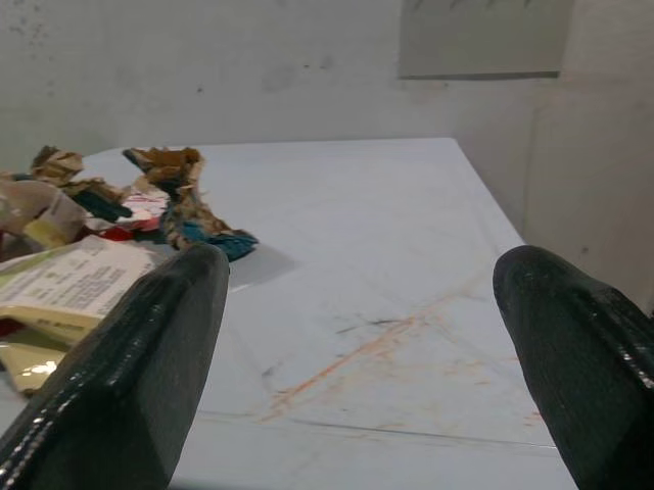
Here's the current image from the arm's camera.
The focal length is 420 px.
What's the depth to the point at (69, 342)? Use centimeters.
Close to 22.9 cm.
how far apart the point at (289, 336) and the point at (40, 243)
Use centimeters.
Somewhere around 21.8 cm.
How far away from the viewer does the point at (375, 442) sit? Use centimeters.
The camera is 17.7 cm from the point at (375, 442).
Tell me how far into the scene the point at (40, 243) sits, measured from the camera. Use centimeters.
The camera is 31.9 cm from the point at (40, 243).
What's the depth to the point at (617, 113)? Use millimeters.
Maybe 812 mm.
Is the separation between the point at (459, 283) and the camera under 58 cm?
yes
